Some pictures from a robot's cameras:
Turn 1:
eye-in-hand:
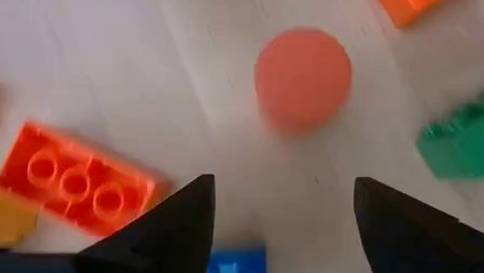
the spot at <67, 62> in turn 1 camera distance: 6.8 inches
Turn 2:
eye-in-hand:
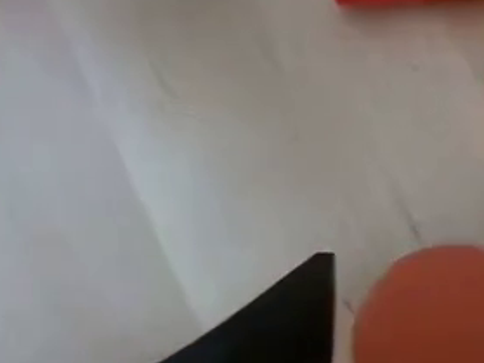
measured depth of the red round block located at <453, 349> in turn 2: 2.9 inches
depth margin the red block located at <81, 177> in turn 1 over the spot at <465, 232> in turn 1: 3.1 inches
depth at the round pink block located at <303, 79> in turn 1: 4.1 inches
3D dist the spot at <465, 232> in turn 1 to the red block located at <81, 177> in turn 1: 5.3 inches
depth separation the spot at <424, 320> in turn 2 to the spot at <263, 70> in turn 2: 3.2 inches
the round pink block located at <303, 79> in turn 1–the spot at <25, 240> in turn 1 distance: 6.0 inches
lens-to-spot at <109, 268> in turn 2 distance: 5.8 inches
